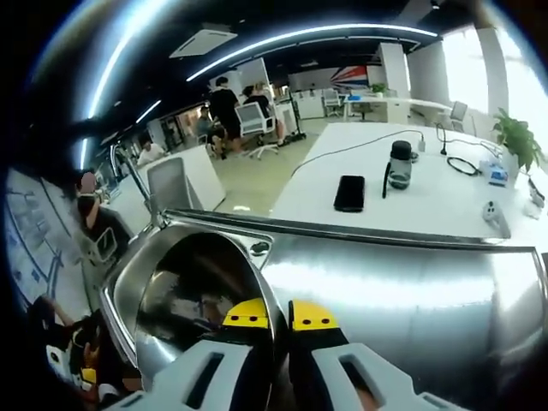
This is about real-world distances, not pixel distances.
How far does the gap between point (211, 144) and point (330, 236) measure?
4.091m

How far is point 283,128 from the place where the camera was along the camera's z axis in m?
3.497

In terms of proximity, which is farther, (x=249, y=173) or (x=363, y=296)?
(x=249, y=173)

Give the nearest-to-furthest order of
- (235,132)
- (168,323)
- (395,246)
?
(168,323) < (395,246) < (235,132)

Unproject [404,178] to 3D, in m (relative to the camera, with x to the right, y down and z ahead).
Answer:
(0.346, -0.092, 0.431)

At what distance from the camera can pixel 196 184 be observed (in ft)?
5.843

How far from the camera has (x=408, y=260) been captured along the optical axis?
0.778ft

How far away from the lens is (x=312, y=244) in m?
0.320

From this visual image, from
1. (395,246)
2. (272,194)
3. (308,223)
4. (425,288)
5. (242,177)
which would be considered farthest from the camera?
(242,177)

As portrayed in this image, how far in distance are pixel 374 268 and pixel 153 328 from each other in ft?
1.018

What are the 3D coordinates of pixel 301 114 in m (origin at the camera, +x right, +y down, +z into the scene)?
(0.494, -2.640, 4.443)

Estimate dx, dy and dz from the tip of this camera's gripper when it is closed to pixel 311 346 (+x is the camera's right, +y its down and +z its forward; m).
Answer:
(0.000, 0.000, -0.069)

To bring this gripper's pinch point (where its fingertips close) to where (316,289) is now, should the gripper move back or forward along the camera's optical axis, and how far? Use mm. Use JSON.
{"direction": "forward", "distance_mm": 120}

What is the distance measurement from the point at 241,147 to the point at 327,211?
3425mm

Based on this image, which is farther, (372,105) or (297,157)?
(372,105)

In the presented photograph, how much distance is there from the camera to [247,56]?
3.182 m

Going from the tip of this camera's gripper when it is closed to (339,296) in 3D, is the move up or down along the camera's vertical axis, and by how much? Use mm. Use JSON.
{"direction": "down", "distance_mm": 68}

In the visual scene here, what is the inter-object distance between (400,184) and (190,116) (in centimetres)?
534.1

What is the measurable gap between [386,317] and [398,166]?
39.8 centimetres

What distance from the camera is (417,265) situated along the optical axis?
224 mm

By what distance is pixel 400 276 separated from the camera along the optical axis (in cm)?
22.1

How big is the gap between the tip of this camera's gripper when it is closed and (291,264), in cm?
17.2

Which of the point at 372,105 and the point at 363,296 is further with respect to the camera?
the point at 372,105

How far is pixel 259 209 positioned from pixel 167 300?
173.2 centimetres

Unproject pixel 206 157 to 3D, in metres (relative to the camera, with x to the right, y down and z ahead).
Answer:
(-0.888, -0.619, 1.892)

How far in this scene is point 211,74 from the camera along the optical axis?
11.452 feet

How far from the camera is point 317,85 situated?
389.1 centimetres
